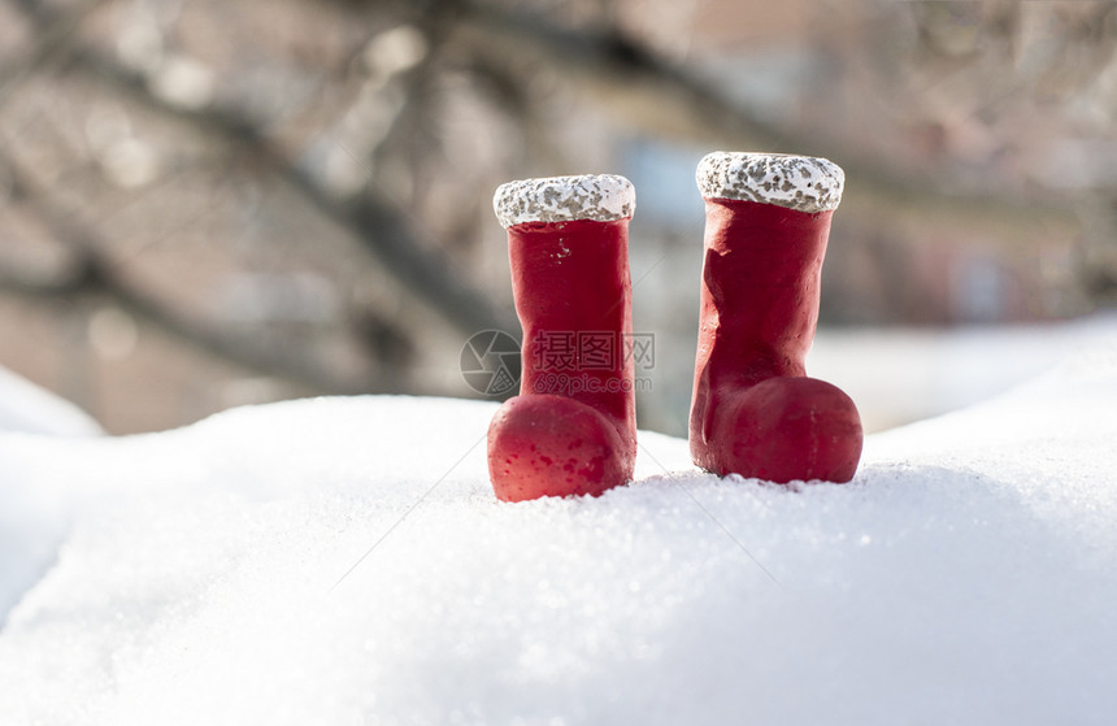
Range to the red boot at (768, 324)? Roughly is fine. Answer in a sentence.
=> From the viewpoint of this photo, the red boot at (768, 324) is 9 inches away.
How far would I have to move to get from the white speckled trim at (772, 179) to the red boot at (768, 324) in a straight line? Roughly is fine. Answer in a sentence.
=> The white speckled trim at (772, 179) and the red boot at (768, 324) sit about 1 inch from each other.
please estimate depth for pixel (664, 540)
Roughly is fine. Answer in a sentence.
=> From the viewpoint of this photo, pixel (664, 540) is 7 inches away.
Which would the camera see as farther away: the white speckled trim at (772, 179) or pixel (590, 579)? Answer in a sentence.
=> Comparing how far the white speckled trim at (772, 179) and pixel (590, 579) are from the camera, the farther is the white speckled trim at (772, 179).
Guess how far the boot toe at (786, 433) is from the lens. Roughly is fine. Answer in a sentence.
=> The distance from the camera to the boot toe at (786, 433) is 8 inches.
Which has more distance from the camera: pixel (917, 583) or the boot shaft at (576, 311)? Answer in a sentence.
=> Between pixel (917, 583) and the boot shaft at (576, 311), the one that lies farther from the camera is the boot shaft at (576, 311).
